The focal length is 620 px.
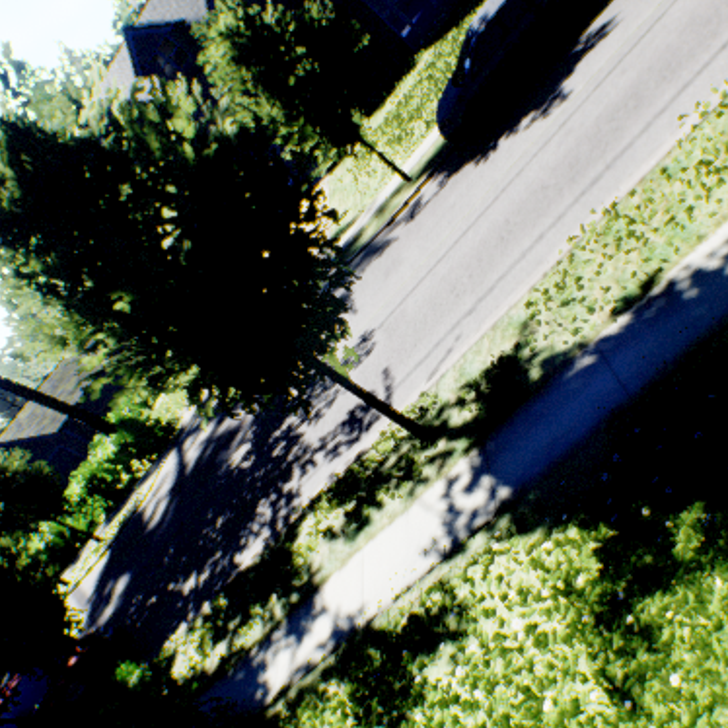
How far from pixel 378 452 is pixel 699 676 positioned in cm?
618

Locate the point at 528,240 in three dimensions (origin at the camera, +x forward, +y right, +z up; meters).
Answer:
(9.45, 2.60, 1.93)

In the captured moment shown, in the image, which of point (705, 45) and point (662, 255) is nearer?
point (662, 255)

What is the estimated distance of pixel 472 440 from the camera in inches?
293

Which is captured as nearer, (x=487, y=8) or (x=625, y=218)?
(x=625, y=218)

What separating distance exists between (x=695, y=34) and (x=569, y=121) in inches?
98.1

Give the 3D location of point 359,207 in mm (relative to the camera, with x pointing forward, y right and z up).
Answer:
(21741, -48, 5437)

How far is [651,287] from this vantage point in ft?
20.3

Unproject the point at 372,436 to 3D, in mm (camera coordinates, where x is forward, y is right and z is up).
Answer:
(10221, 200, -1191)

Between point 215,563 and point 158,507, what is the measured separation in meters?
8.40

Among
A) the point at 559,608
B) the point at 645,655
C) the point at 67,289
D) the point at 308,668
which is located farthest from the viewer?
the point at 308,668

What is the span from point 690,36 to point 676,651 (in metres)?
8.86

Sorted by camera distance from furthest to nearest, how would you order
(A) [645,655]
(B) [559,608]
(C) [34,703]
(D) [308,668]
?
1. (C) [34,703]
2. (D) [308,668]
3. (B) [559,608]
4. (A) [645,655]

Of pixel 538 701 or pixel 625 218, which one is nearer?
pixel 538 701

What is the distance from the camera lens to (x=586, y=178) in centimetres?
898

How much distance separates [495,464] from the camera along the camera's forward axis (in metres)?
6.79

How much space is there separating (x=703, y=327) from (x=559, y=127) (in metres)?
6.96

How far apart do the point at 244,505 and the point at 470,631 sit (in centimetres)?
883

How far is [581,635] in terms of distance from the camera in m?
4.51

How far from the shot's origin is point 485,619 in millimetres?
5606

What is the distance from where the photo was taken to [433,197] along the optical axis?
15.2m

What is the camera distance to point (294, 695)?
7.61 m

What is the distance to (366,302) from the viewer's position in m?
14.7
